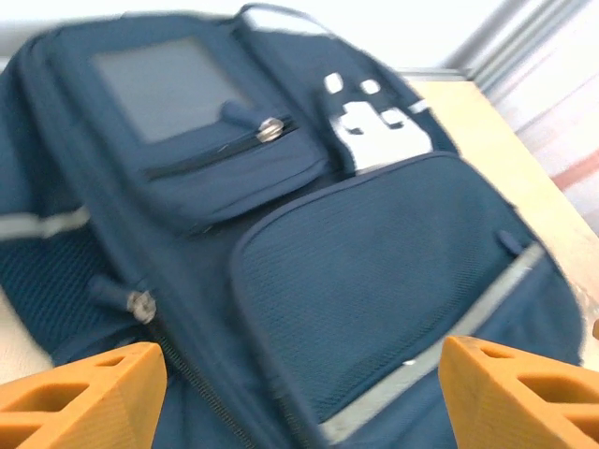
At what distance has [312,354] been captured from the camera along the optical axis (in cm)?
17.6

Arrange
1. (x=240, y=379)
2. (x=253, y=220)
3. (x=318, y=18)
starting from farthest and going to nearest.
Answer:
(x=318, y=18) → (x=253, y=220) → (x=240, y=379)

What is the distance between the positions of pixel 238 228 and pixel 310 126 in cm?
10.0

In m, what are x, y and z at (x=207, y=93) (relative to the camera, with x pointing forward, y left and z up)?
(0.248, 0.060, 0.088)

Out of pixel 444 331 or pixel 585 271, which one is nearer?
pixel 444 331

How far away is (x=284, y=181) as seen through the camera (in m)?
0.23

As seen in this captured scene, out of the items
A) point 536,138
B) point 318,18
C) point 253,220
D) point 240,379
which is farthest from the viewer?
point 536,138

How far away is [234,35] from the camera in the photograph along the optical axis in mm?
293

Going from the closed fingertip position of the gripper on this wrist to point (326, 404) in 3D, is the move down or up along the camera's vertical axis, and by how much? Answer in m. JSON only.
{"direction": "down", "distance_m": 0.048}

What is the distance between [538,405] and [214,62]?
0.27 meters

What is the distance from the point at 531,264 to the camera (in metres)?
0.26

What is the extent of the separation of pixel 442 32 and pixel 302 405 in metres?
0.67

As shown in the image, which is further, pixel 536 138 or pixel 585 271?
pixel 536 138

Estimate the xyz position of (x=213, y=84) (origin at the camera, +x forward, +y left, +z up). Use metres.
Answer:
(0.254, 0.057, 0.096)

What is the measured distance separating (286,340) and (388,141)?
7.27 inches

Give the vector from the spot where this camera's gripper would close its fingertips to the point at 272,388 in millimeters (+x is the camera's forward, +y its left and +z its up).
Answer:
(68, 11, -40)

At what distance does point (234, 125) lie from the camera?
237mm

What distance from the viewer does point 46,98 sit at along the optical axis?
0.21 metres

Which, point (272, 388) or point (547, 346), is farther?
point (547, 346)

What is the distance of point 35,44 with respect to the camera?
22.9 cm

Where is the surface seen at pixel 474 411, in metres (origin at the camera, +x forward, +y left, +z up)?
(0.077, -0.038, -0.040)

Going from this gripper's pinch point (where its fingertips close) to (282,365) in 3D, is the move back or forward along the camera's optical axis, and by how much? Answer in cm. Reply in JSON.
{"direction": "forward", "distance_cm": 7.2}

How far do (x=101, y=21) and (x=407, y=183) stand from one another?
238 mm

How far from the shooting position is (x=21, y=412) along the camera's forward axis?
0.06m

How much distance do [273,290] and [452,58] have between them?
73.9 cm

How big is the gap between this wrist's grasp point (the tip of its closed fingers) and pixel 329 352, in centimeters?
9.0

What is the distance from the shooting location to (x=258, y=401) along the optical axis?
160mm
